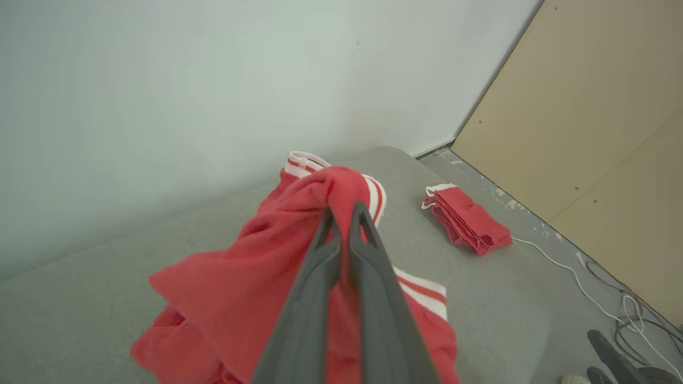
**Question:** Taking depth into account, what's the distance between the tan board near x=586, y=107 and the surface at x=614, y=329?
**Answer:** 0.779 metres

**Question:** Taking depth into account, what's the distance between the surface at x=541, y=109 and the surface at x=222, y=197?
**Answer:** 1.200 metres

**Question:** Taking depth into account, what's the distance between the surface at x=272, y=24 and the surface at x=530, y=167?
**Answer:** 1.171 metres

**Question:** Taking depth into account, what's the distance between the surface at x=614, y=317 and the surface at x=84, y=100?
**Answer:** 1.458 metres

**Question:** Is the surface at x=530, y=167 farther from the camera than the surface at x=614, y=317? Return a boolean.
**Answer:** True

**Question:** Which object lies further away from the lens, the surface at x=614, y=329 or the surface at x=222, y=197?
**Answer:** The surface at x=614, y=329

**Question:** distance camera the tan board near x=586, y=107
**Answer:** 0.897 metres

